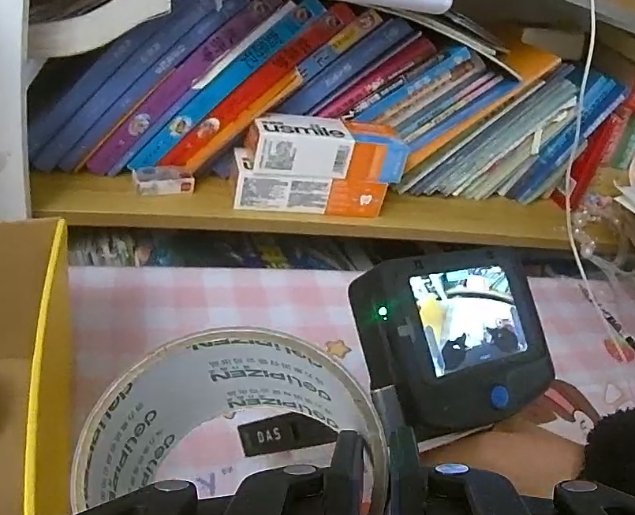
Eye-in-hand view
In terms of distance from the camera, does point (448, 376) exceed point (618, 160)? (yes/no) no
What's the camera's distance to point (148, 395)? 157 mm from the camera.
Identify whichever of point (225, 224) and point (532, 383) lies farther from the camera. Point (225, 224).
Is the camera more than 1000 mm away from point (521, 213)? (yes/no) no
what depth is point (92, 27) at Estimated at 424 mm.
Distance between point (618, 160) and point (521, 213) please Best guess: 153 mm.
